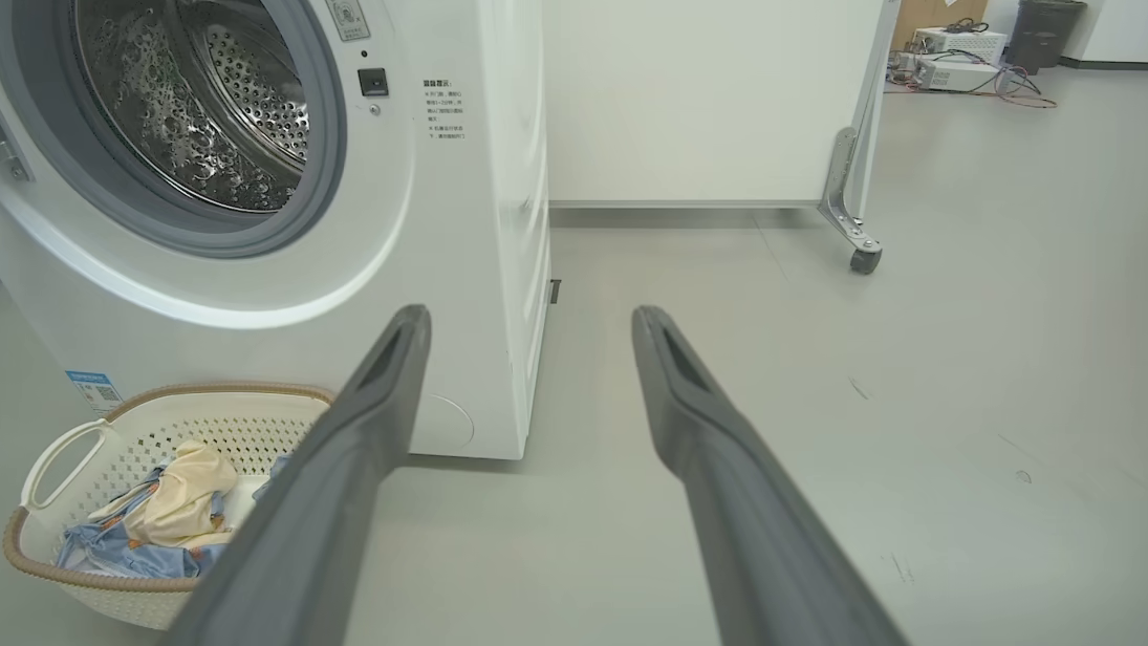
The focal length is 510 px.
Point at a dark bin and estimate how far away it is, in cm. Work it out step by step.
Location: (1044, 24)
Edges: (1015, 28), (1065, 40)
Apparent span = √((1065 − 1015)² + (40 − 28)²) = 51 px
True span ≈ 21.6 cm
Distance from the camera = focal length × true span / apparent span = 510 × 21.6 / 51 = 216.0 cm
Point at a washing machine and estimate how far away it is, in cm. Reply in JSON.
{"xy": [192, 87], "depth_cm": 63.9}
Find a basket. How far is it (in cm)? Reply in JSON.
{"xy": [253, 420], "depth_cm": 59.1}
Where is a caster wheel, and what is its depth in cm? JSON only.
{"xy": [863, 257], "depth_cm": 90.8}
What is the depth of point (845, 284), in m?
0.902
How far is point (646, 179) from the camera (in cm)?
104.4
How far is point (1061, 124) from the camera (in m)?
1.570
